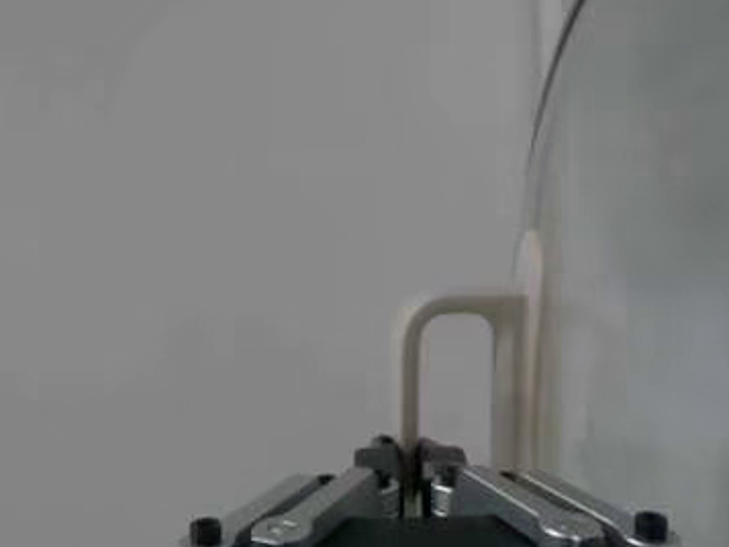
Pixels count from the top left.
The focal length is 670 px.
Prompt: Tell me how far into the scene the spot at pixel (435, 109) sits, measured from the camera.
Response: Roughly 56.4 centimetres from the viewpoint.

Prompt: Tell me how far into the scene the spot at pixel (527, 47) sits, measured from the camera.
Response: Roughly 55.6 centimetres from the viewpoint.

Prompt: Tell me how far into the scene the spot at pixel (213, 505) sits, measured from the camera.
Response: Roughly 59.8 centimetres from the viewpoint.

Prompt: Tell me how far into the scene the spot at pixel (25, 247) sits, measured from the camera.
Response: Roughly 58.8 centimetres from the viewpoint.

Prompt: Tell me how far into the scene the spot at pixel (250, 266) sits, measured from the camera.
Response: Roughly 58.0 centimetres from the viewpoint.

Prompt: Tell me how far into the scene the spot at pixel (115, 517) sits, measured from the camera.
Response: Roughly 60.3 centimetres from the viewpoint.

